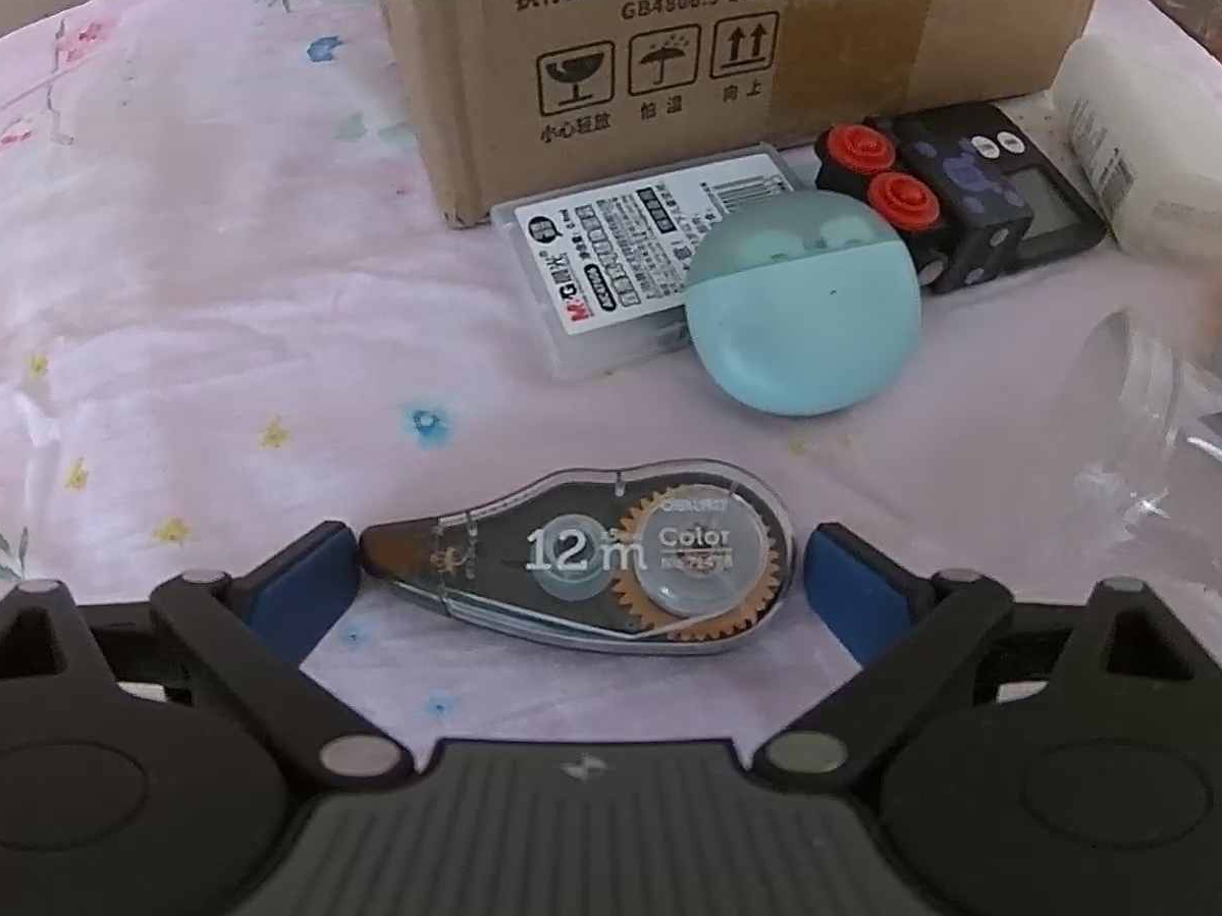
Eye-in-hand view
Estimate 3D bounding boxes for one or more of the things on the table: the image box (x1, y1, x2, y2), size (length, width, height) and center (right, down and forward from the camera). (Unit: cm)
- light blue round case: [685, 192, 920, 417]; [5.3, 4.3, 3.1]; [4.3, -3.1, 16.6] cm

